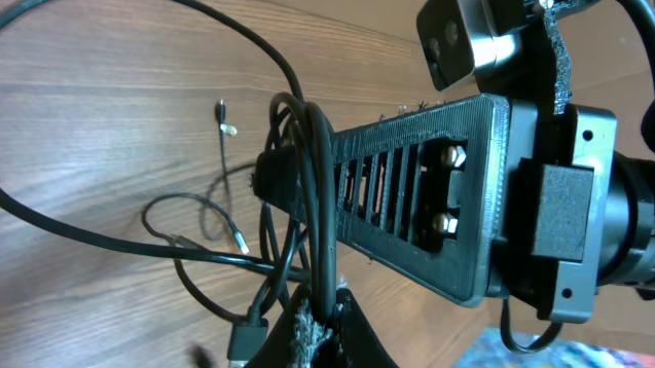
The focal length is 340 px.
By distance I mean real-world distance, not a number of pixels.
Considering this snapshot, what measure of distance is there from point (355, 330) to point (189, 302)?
404 mm

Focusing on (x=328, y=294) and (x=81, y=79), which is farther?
(x=81, y=79)

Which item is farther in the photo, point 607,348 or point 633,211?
point 607,348

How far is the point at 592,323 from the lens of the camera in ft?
2.597

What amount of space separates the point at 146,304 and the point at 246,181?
0.199m

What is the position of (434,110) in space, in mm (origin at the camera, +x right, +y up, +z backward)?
(33, 23, -103)

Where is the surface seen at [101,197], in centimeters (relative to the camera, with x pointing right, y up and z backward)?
(-24.8, -1.5, -36.5)

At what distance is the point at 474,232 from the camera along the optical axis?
0.322 ft

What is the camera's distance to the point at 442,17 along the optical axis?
0.483 ft

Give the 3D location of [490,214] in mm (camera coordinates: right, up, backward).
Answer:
(48, -9, -98)

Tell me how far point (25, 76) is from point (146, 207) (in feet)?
0.570

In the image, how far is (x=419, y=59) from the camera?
88.9 cm

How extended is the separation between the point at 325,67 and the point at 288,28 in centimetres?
9.8

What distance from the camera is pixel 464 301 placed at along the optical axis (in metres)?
0.099

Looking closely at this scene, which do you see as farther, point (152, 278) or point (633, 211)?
point (152, 278)

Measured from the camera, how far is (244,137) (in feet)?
1.627

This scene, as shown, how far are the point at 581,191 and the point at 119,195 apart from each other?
16.46 inches

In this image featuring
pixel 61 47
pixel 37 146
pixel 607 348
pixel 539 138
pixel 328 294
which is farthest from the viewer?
pixel 607 348

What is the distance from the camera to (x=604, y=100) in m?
0.716

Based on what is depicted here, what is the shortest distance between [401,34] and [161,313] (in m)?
0.782

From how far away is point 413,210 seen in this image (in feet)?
0.351

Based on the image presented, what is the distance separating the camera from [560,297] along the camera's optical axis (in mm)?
96

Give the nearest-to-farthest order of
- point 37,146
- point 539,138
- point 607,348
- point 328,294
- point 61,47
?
1. point 328,294
2. point 539,138
3. point 37,146
4. point 61,47
5. point 607,348
